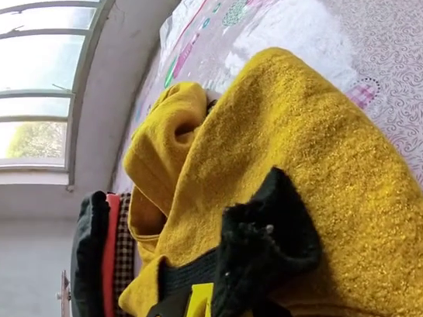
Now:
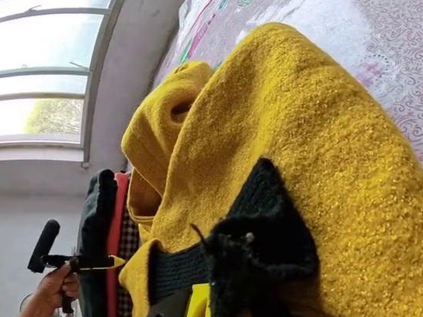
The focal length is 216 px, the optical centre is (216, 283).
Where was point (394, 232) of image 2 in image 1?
[403, 233]
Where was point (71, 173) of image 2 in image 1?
[56, 196]
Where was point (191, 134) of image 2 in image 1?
[201, 154]
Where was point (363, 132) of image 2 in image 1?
[368, 152]
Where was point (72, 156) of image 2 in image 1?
[57, 179]
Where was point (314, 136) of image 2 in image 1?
[325, 156]
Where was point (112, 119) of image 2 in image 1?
[96, 142]
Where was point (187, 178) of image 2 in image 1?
[196, 196]
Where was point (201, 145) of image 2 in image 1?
[211, 164]
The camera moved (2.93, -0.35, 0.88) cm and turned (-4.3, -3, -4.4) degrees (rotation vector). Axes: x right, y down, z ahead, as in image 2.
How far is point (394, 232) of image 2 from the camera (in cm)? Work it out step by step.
Same point in image 1: (403, 233)
Lens distortion: too large to triangulate
Estimated depth: about 7.0 cm
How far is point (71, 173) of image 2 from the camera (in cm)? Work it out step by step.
Same point in image 1: (56, 196)
Lens distortion: too large to triangulate
Estimated depth: about 186.1 cm
